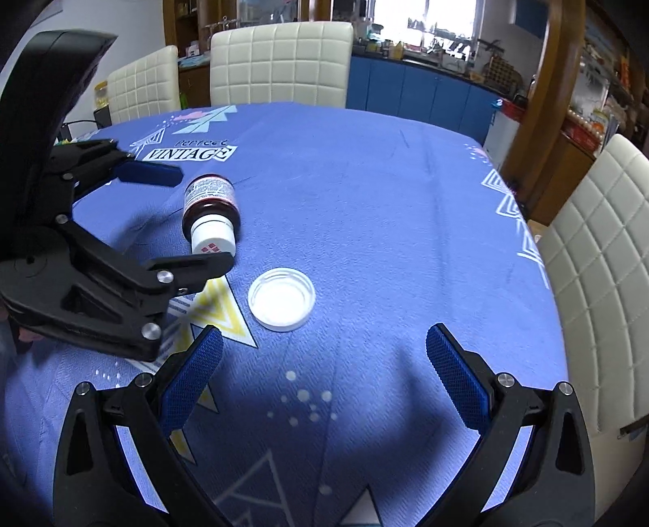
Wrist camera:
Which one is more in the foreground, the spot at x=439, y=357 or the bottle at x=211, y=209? spot at x=439, y=357
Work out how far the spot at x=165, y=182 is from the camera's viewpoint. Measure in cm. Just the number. 16.1
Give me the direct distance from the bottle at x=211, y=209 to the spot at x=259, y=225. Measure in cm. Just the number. 5.2
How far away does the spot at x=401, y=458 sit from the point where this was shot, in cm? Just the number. 9.7
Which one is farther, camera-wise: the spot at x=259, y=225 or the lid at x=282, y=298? spot at x=259, y=225
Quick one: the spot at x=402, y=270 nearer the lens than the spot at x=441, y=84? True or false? True.
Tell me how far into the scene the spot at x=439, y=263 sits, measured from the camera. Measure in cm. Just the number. 18.1
